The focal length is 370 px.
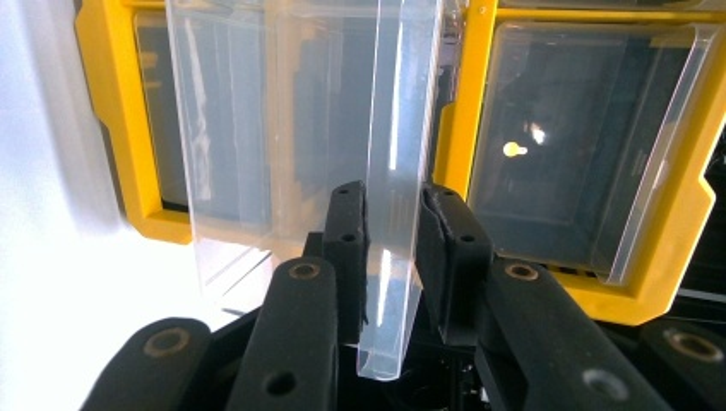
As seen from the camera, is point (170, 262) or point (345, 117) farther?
point (170, 262)

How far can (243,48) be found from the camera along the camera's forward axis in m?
0.169

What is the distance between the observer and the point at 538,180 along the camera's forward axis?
0.182 metres

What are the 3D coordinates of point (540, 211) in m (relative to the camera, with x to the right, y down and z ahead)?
(0.089, 0.003, 0.186)

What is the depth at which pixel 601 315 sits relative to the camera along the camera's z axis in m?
0.180

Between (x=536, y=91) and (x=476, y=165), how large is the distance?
0.140 feet

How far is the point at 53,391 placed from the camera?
0.706 feet

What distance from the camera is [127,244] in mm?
251

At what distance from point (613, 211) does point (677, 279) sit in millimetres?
41

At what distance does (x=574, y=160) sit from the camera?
0.175m

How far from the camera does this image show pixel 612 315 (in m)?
0.179

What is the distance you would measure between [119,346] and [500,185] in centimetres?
27.0

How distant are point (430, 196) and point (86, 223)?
0.219m

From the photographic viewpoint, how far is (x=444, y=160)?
0.184 metres

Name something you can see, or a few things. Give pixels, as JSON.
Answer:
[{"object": "clear drawer", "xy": [283, 154]}]

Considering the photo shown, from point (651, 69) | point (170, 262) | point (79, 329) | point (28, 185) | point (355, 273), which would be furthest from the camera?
point (170, 262)

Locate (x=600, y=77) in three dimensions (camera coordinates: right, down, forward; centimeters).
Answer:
(10.4, -5.6, 16.2)

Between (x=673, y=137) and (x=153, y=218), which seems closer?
(x=673, y=137)
